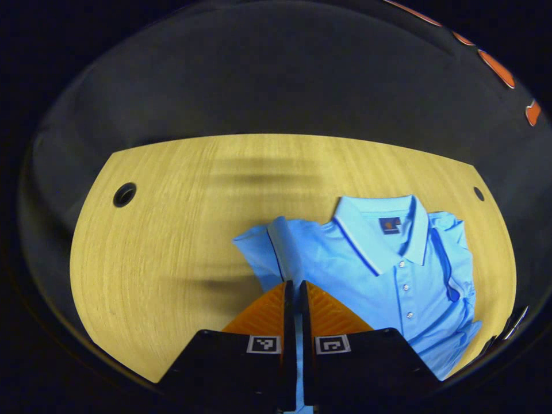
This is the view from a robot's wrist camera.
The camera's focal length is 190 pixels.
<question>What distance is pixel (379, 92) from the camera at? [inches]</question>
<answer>8.2 in</answer>
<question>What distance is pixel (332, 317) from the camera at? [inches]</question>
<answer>3.3 in</answer>
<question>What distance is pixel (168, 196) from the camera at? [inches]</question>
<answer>10.4 in</answer>
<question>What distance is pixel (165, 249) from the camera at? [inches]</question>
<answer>8.6 in</answer>
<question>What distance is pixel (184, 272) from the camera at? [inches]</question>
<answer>8.0 in</answer>
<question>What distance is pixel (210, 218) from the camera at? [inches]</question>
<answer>9.6 in</answer>
